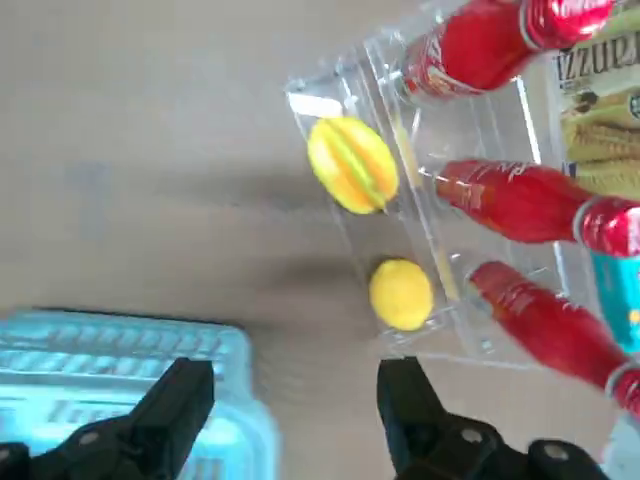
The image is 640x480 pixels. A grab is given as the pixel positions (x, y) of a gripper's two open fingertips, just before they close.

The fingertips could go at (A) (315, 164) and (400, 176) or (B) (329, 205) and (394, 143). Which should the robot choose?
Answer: B

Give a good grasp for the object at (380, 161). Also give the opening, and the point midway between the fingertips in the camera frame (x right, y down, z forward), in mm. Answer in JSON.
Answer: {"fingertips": [[317, 194], [387, 132]], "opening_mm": 90, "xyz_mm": [29, -79, 379]}

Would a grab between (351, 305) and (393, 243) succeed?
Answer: No

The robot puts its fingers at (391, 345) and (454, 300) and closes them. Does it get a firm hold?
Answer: No

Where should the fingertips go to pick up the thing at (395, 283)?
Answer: [[366, 314], [430, 266]]

